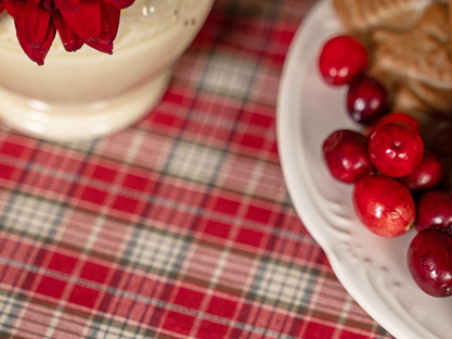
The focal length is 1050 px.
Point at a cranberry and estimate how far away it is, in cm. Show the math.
Pixel: (436, 263)
Edge pixels: (424, 230), (449, 296)
Size in pixels = √((449 - 424)² + (296 - 230)²) = 71 px
Real size ≈ 1.8 cm
Depth = focal length × real size / size in pixels = 1050 × 1.8 / 71 = 26.6 cm
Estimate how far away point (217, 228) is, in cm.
30.2
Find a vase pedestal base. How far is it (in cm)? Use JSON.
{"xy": [73, 113], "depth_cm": 30.6}
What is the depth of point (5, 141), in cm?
31.5
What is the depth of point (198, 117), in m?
0.321
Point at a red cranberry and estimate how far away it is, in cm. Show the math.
Pixel: (384, 204)
Edge pixels: (358, 180), (409, 229)
Size in pixels = √((409 - 358)² + (229 - 180)²) = 71 px
Real size ≈ 1.9 cm
Depth = focal length × real size / size in pixels = 1050 × 1.9 / 71 = 28.1 cm
